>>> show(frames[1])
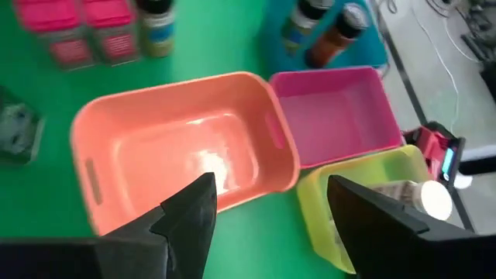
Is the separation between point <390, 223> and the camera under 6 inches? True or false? true
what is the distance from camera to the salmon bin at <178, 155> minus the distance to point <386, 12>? -64.9 inches
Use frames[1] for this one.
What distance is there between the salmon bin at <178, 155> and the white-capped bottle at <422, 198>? 11.7 inches
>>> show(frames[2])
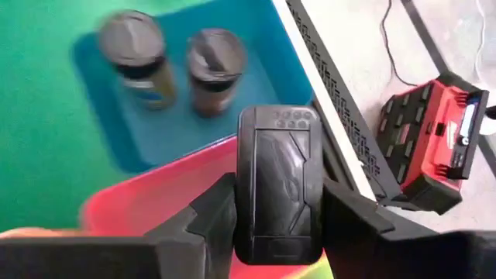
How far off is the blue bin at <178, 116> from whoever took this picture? 11.0 inches
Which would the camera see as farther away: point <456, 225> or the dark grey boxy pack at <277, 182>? point <456, 225>
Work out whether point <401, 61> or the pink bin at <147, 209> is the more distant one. point <401, 61>
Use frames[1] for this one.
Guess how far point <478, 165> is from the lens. 60.8 inches
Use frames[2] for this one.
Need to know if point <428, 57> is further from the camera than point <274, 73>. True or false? true
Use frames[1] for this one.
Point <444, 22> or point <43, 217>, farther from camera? point <444, 22>
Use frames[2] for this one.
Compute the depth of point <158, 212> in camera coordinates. 10.1 inches
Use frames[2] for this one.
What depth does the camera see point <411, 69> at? 56.3 inches
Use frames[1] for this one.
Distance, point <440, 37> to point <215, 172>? 101.6 inches
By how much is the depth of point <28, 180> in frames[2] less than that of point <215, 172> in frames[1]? 3.5 inches
